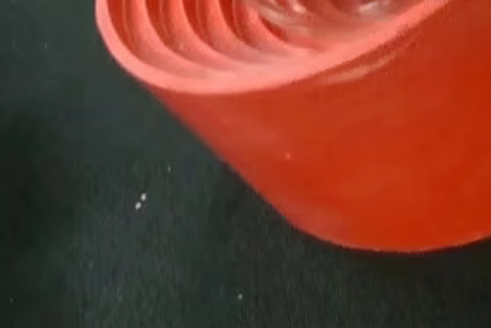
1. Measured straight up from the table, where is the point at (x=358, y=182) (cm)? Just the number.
2.2
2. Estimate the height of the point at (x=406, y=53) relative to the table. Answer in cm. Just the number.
4.5
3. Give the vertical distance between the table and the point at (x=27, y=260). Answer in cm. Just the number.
0.0
